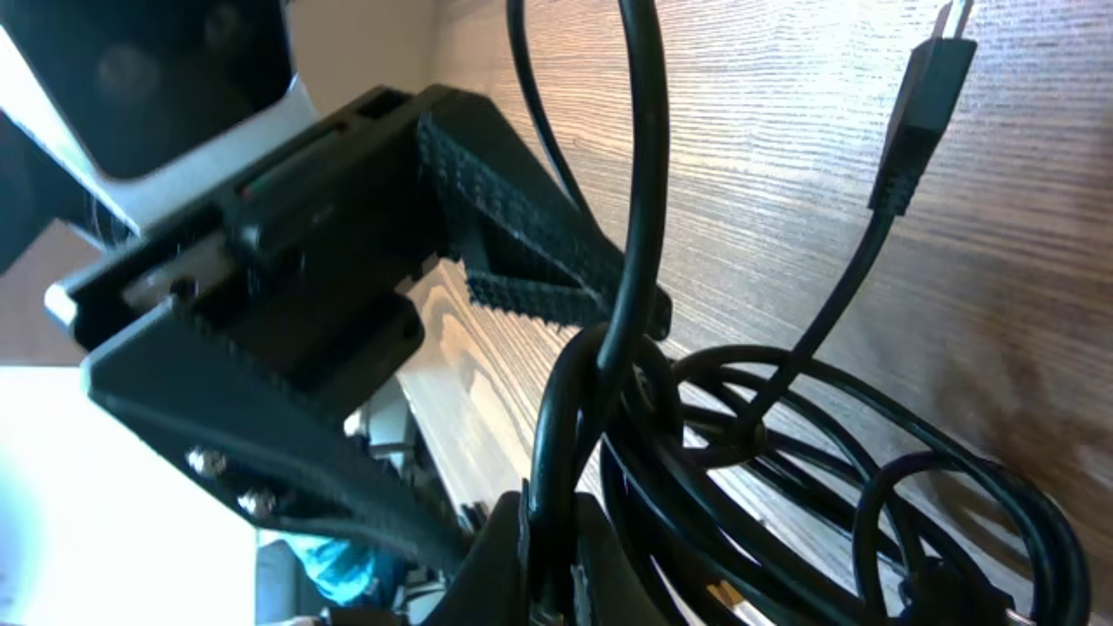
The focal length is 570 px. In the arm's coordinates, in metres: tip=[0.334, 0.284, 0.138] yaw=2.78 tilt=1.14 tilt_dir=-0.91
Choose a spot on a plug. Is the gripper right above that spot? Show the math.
Plug: at (941, 59)
Spot straight below the gripper: (691, 496)
Error right in the picture ≈ 0.017 m
Error up in the picture ≈ 0.096 m
Picture right, in the arm's axes = (cos(yaw), sin(yaw)) = (cos(2.78), sin(2.78)) = (-0.935, 0.354)
Picture up, in the arm's axes = (-sin(yaw), cos(yaw)) = (-0.354, -0.935)
Move = error right × picture right + error up × picture up = 0.017 × (-0.935, 0.354) + 0.096 × (-0.354, -0.935) = (-0.050, -0.084) m
Target = tip + move = (0.334, 0.284) + (-0.050, -0.084) = (0.284, 0.200) m
Length of the move = √((-0.050)² + (-0.084)²) = 0.098 m
Lined up (within 0.02 m)? 0.098 ≥ 0.02, so no
